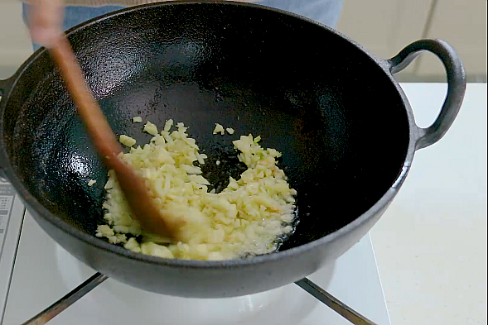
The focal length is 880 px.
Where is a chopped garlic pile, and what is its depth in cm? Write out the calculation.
Pixel: (200, 207)
Edges: (108, 193), (293, 207)
Size in pixels = √((293 - 108)² + (207 - 193)²) = 186 px
Physical size ≈ 15.6 cm
Distance from the camera = focal length × physical size / size in pixels = 880 × 15.6 / 186 = 73.8 cm
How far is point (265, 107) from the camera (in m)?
0.82
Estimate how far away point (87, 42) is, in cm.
75.0
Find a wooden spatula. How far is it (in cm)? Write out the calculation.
Pixel: (109, 144)
Edges: (53, 45), (169, 238)
Size in pixels = √((169 - 53)² + (238 - 45)²) = 225 px
Physical size ≈ 17.5 cm
Distance from the camera = focal length × physical size / size in pixels = 880 × 17.5 / 225 = 68.4 cm
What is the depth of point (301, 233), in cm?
72.8
